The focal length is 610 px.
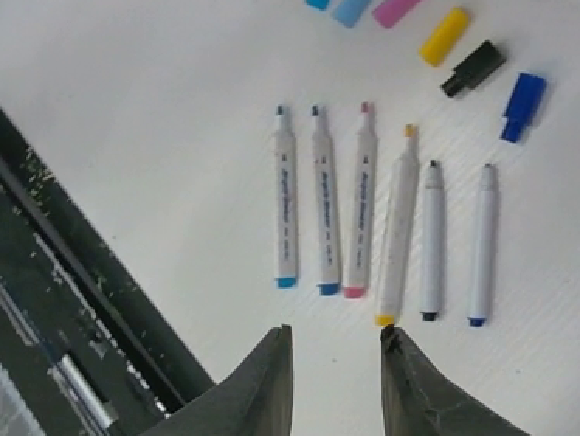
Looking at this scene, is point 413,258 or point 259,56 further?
point 259,56

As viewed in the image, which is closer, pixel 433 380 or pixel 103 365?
pixel 433 380

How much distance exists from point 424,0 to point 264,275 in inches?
7.34

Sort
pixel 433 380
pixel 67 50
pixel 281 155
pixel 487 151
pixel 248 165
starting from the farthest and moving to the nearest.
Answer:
pixel 67 50 > pixel 248 165 > pixel 281 155 > pixel 487 151 > pixel 433 380

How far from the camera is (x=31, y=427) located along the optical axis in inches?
19.87

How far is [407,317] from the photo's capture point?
0.33 metres

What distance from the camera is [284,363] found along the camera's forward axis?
0.12 metres

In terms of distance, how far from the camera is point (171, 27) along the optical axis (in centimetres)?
43.7

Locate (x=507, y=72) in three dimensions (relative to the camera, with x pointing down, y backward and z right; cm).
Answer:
(-7.5, -30.8, 11.2)

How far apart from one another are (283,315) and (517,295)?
146 millimetres

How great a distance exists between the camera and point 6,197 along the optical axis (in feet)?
1.74

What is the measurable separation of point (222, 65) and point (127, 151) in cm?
10.1

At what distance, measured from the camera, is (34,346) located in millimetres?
503

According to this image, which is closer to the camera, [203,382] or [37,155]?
[203,382]

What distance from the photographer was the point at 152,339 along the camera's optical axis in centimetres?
44.8

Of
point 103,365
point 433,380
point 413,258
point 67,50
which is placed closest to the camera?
point 433,380

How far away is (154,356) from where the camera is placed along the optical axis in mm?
446

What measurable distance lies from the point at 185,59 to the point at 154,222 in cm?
11.4

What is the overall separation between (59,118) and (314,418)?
12.19 inches

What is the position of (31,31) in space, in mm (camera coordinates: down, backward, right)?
(-149, -521, -207)

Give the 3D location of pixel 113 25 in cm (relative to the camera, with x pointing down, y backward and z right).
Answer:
(-14.0, -46.8, -12.7)

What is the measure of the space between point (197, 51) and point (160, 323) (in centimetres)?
19.1

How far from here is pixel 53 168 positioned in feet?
1.65
